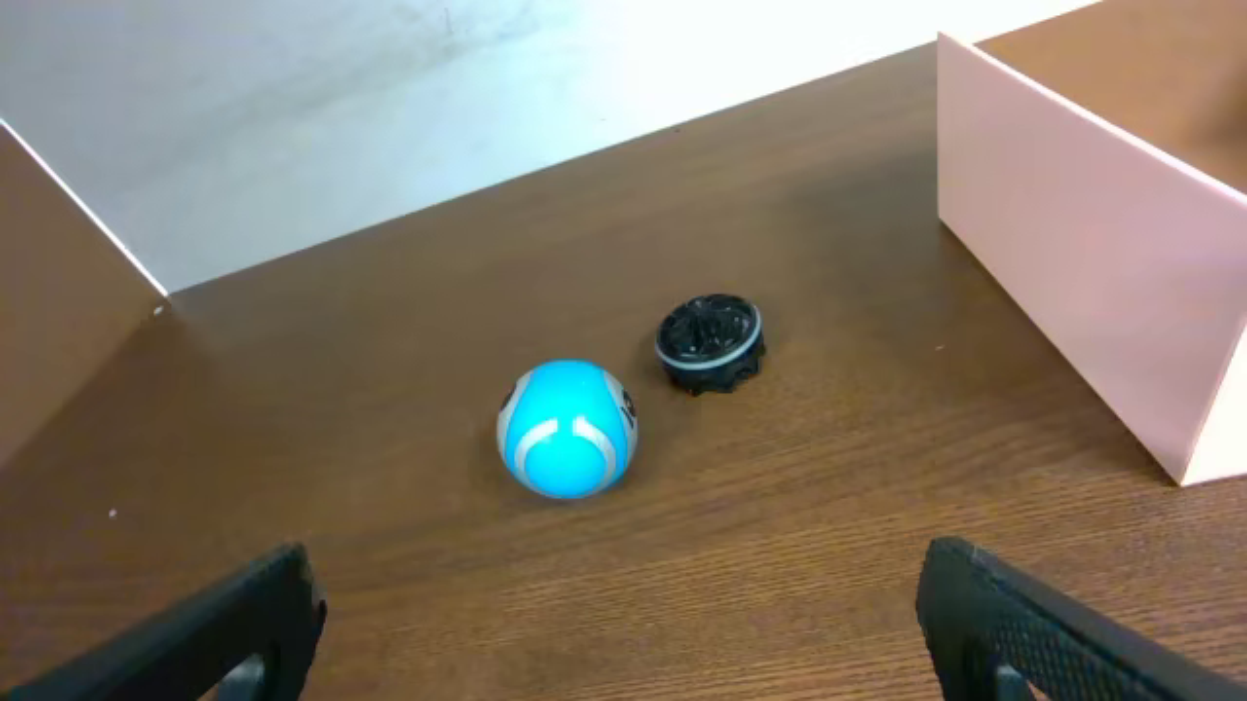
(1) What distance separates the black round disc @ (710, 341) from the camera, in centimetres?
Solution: 30.4
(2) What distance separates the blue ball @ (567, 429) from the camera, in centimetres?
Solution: 25.0
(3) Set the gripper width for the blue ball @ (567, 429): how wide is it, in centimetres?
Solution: 5.7
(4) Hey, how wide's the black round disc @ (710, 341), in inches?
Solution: 2.0
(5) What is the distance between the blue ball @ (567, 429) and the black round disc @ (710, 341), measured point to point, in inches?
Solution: 3.6
